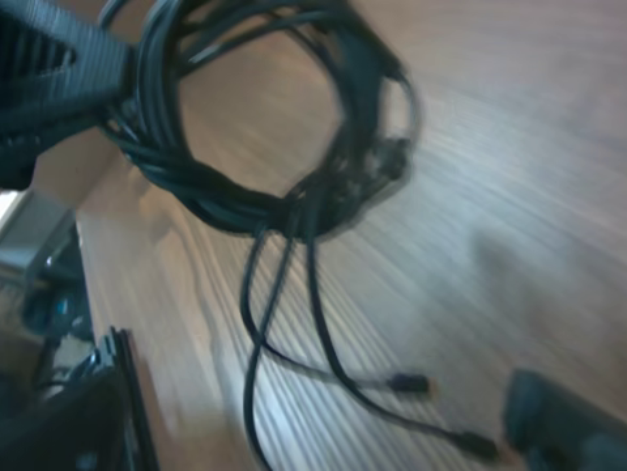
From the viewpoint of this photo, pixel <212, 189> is 13.4 cm away.
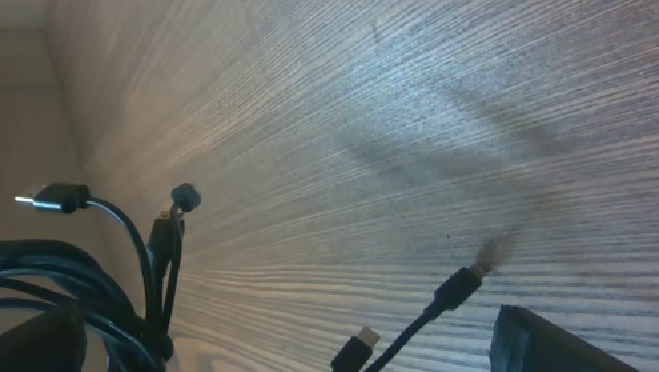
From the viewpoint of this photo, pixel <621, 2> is 15.8 cm away.
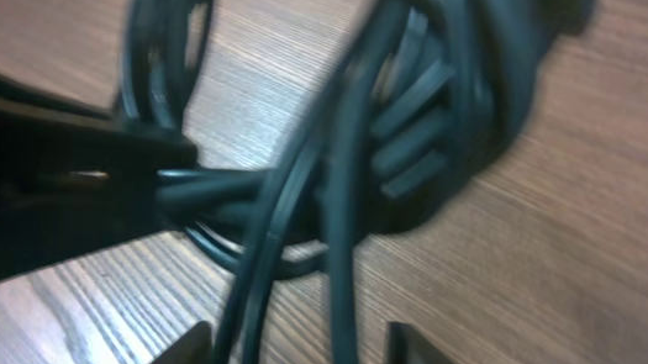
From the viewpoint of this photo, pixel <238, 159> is 29.4 cm away.
